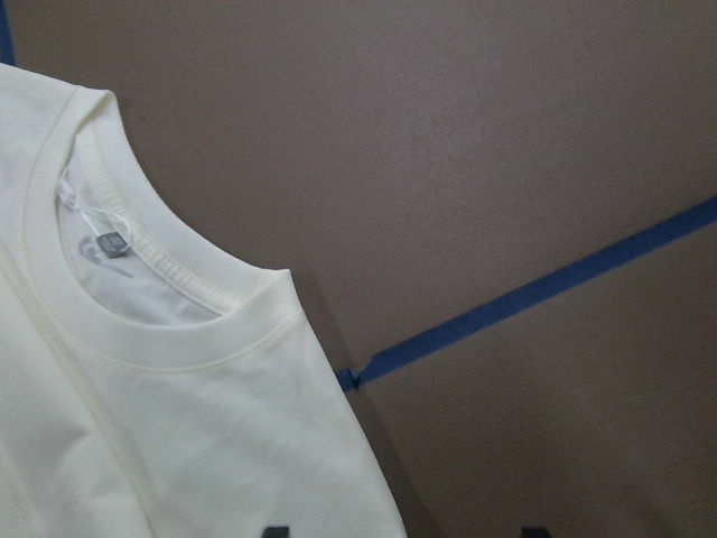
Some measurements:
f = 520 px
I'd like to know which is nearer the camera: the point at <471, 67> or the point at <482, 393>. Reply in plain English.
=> the point at <482, 393>
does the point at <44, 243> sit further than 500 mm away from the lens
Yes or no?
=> No.
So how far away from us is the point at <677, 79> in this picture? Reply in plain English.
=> Somewhere near 250 mm.
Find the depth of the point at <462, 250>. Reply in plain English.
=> Looks like 242 mm.
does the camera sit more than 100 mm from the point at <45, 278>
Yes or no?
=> Yes.
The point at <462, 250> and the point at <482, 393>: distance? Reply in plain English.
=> Around 66 mm.
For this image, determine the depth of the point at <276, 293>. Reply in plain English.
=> Looks like 248 mm.
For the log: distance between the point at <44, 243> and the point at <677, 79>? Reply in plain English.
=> I get 337 mm.
